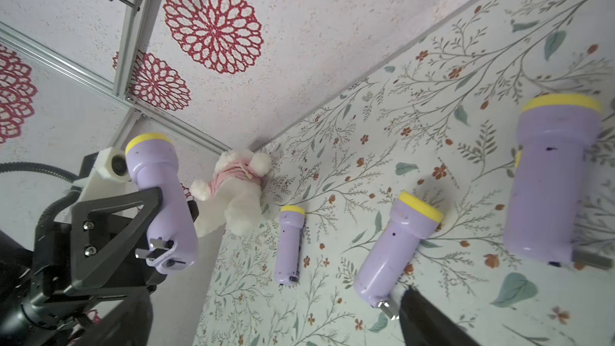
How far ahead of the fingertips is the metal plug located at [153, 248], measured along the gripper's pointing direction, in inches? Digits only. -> 3.1
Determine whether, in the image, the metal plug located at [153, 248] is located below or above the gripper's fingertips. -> above
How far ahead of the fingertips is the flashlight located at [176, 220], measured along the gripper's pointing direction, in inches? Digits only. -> 3.6
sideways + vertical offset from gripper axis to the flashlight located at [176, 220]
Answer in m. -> 0.079 left, 0.038 down
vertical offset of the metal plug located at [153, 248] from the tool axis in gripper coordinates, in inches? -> 2.0 down
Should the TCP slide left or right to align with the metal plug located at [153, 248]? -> left
